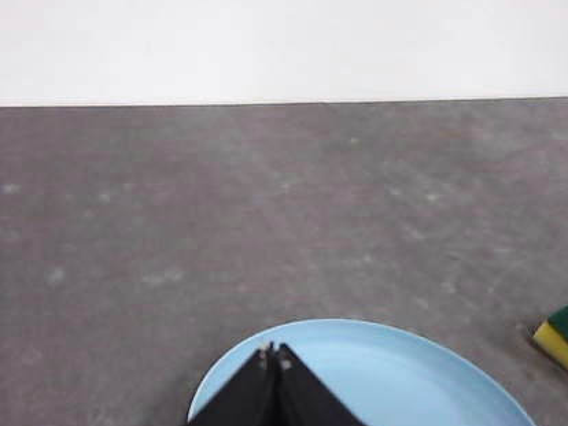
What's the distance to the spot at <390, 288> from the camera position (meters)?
About 0.512 m from the camera.

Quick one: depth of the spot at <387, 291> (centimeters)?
Roughly 50.8 cm.

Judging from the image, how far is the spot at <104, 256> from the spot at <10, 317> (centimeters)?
Around 9.4 cm, point to point.

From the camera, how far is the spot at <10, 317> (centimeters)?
About 41.3 cm.

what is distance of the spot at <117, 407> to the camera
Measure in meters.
About 0.359 m from the camera.

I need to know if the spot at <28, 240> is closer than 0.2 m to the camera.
No

